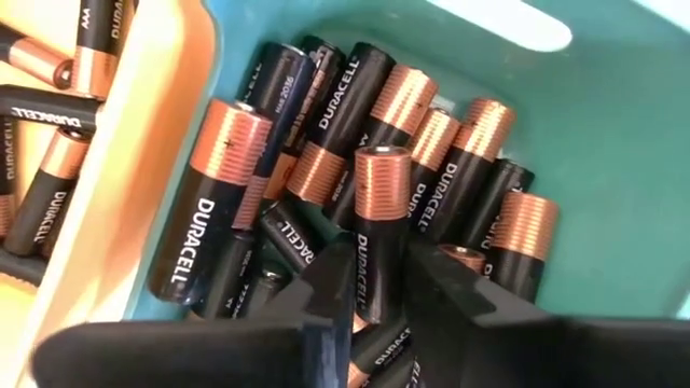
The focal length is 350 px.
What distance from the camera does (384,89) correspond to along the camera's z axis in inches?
3.77

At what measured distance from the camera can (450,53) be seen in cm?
9.2

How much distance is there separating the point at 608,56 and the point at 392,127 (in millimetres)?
48

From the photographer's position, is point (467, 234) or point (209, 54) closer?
point (209, 54)

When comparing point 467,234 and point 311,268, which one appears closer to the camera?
point 311,268

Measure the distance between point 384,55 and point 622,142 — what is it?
0.060 m

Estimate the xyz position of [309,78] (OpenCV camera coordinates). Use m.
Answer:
(-0.009, -0.030, 0.092)

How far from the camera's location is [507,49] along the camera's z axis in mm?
81

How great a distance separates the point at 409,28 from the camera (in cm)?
8.8

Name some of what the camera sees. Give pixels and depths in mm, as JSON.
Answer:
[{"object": "green tray", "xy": [604, 120], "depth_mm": 78}, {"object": "orange tray", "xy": [163, 129], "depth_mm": 70}]

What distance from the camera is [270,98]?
87 mm

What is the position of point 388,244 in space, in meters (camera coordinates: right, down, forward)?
(0.011, 0.013, 0.087)

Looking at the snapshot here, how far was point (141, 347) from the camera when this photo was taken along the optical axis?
0.034m

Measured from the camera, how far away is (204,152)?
7.5cm

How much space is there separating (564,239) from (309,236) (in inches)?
2.74

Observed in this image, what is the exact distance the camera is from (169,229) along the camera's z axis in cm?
7.9

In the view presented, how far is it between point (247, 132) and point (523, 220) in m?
0.073
